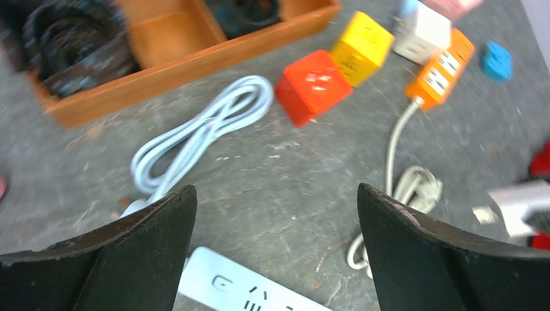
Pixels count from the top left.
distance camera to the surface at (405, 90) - 432 mm
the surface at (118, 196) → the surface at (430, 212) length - 391 mm
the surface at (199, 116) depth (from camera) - 288 mm
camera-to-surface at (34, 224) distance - 246 mm
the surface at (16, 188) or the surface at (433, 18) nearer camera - The surface at (16, 188)
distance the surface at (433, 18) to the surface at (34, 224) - 542 mm
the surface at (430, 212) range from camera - 393 mm
